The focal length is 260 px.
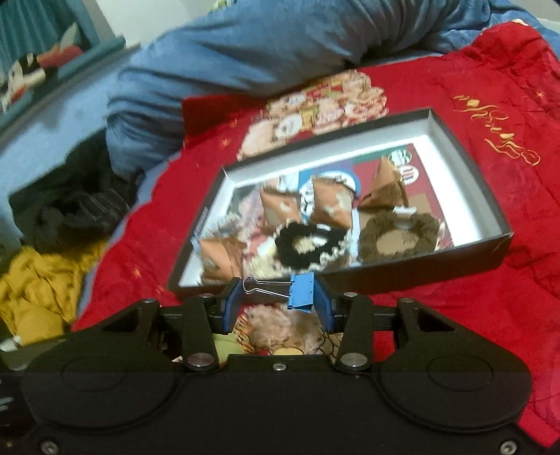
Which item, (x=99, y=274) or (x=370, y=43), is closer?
(x=99, y=274)

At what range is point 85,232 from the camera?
46.3cm

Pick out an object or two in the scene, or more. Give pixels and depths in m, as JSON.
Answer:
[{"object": "box", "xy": [354, 278], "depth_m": 0.185}]

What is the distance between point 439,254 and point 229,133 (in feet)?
1.737

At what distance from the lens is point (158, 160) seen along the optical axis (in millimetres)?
698

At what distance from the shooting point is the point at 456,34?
418 millimetres

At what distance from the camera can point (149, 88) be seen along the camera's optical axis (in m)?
0.553

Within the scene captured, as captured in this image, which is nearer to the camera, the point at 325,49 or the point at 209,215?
the point at 209,215

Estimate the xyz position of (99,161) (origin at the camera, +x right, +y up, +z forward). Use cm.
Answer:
(-56.0, 18.1, 66.4)

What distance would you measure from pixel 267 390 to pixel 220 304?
5.3 centimetres

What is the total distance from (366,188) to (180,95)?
0.526m

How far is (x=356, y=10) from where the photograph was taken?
0.424 metres

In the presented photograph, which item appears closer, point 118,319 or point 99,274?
point 118,319

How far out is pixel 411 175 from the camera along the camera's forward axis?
0.258 meters

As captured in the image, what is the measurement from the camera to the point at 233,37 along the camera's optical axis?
50.0 centimetres

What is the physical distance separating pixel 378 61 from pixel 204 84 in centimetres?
45.3

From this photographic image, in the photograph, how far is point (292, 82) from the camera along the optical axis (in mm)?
586

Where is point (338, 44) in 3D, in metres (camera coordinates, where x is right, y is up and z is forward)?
(0.139, 0.406, 0.493)
